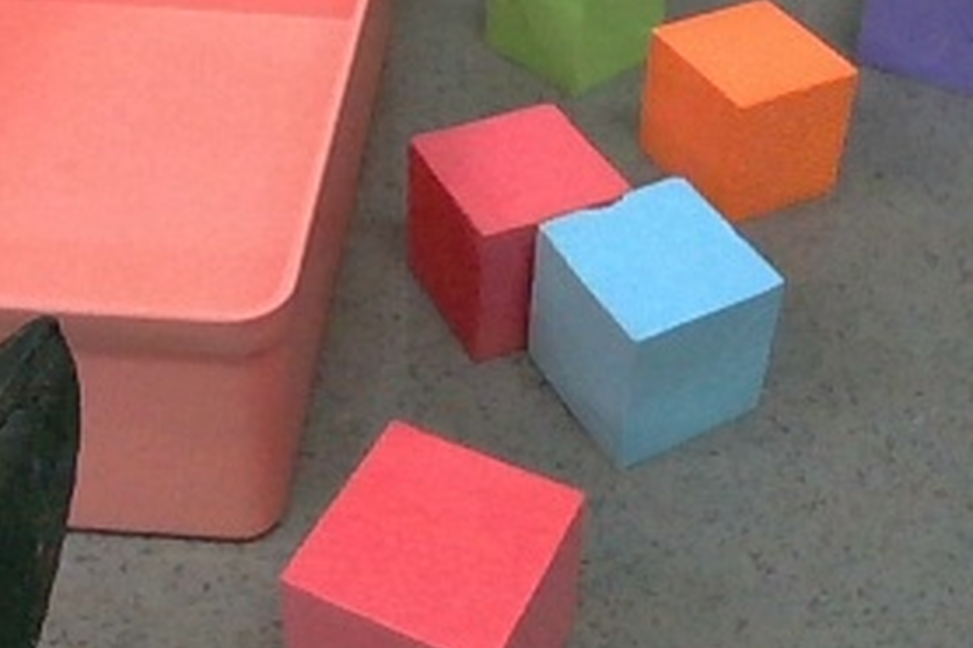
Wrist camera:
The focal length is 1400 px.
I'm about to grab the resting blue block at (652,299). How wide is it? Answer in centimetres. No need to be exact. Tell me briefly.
Approximately 8 cm.
